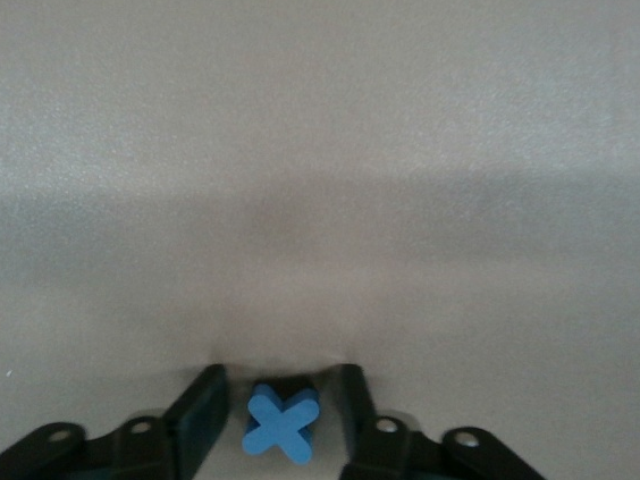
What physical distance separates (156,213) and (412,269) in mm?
87

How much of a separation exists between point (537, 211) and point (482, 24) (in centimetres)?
6.3

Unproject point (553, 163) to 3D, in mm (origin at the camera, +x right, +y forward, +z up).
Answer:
(77, 146, 25)

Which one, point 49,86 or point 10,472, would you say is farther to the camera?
point 49,86

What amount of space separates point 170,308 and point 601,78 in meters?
0.161

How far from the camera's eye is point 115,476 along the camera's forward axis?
0.088 meters

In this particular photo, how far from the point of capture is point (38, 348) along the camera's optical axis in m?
0.147

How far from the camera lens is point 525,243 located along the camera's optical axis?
149mm

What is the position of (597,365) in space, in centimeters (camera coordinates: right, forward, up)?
(9.7, 15.6, -4.4)

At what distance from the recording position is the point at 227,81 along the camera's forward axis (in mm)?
139

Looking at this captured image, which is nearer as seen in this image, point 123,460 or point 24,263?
point 123,460

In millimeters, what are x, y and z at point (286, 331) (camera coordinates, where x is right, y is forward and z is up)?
(-11, 150, -31)

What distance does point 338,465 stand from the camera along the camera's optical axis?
6.18 inches

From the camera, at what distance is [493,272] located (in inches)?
5.91

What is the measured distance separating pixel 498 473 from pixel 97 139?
146mm

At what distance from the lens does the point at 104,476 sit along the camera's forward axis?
0.103 metres

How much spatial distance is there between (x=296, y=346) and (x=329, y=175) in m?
0.059

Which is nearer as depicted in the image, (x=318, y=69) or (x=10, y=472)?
(x=10, y=472)

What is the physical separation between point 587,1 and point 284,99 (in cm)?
10.1

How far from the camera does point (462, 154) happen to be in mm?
145

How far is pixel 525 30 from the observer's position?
0.461 feet
